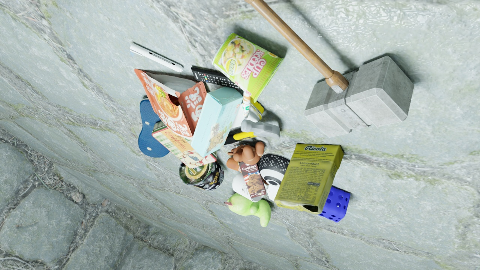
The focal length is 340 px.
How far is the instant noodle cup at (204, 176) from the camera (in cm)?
120.0
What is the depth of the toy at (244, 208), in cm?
137.5
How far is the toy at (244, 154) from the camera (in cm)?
99.9
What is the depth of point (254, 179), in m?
1.05
